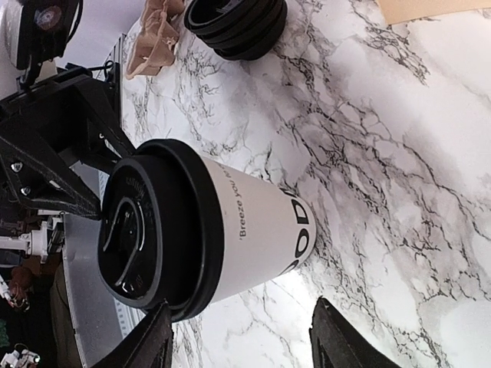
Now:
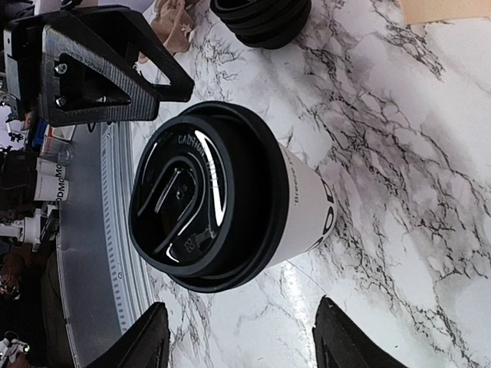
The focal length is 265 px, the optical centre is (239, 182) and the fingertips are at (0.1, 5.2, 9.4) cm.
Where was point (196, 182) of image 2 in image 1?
[138, 225]
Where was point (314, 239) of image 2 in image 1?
[286, 263]
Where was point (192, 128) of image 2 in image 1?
[133, 171]
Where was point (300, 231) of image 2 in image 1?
[250, 264]
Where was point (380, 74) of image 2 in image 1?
[359, 82]
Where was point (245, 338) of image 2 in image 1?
[233, 352]
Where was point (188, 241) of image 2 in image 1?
[138, 277]
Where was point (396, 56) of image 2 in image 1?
[376, 60]
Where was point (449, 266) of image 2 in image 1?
[433, 287]
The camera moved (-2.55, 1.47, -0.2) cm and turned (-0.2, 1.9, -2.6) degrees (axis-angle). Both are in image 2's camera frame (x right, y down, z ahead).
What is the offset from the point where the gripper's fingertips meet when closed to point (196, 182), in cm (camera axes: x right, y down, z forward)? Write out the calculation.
In image 1: (138, 225)
Lens distortion: too large to triangulate
Estimated depth: about 10.3 cm
Right of the camera = (x - centre x) * depth / focal length = (196 - 239) * 10.3 / 265 = -1.7 cm
Down from the camera = (y - centre y) * depth / focal length = (182 - 182) * 10.3 / 265 = 0.0 cm
From the fingertips = (right, down, depth) - fingertips = (-1.7, 0.0, 10.3) - (0.1, 5.2, 9.4) = (-1.8, -5.2, 0.9) cm
If I closed now, would that point be between the fingertips? no
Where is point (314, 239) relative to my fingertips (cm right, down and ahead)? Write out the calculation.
In image 1: (286, 263)
Lens distortion: small
Without the rotation = (286, 263) rotated by (0.2, -1.9, 2.6) degrees = (273, 263)
Shift in x = 273 - 314 = -41 px
Pixels from centre = 273 - 239 = 34 px
Depth = (focal length * move right - pixels from centre * move ahead) / shift = (265 * (-2.55) - 34 * (-0.2)) / (-41) = (-675.75 - (-6.8)) / (-41) = -668.95 / (-41) = 16.3 cm
Right of the camera: about 4.9 cm
Down from the camera: about 3.7 cm
From the fingertips = (right, down, depth) - fingertips = (4.9, 3.7, 16.3) - (0.1, 5.2, 9.4) = (4.8, -1.5, 6.9) cm
If I closed now, would that point be between the fingertips? no
